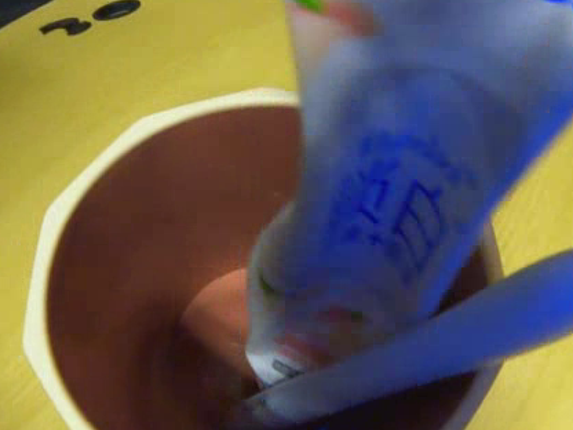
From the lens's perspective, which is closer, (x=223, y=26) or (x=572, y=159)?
(x=572, y=159)

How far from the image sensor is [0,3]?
0.560 meters

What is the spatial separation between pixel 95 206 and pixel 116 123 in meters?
0.244

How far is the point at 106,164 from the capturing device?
0.260 ft

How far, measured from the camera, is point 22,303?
208 mm

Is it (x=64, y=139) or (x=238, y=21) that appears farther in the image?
(x=238, y=21)

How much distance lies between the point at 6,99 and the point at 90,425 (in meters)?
0.381

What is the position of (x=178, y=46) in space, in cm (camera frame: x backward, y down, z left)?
(-35.6, -17.1, 9.3)

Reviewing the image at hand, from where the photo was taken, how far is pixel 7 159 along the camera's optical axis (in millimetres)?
278

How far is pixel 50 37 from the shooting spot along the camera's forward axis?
15.51 inches

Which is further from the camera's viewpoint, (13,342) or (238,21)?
(238,21)

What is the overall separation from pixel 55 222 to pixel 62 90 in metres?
0.321

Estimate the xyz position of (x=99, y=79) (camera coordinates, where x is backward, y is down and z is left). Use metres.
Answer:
(-0.332, -0.133, 0.155)

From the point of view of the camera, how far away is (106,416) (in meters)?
0.068

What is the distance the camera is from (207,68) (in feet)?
1.087

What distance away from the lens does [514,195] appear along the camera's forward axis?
0.807ft

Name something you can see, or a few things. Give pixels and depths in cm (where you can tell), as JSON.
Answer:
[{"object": "tube", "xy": [455, 13]}, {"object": "cup", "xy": [70, 317], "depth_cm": 7.1}]

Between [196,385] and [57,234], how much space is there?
8.2cm
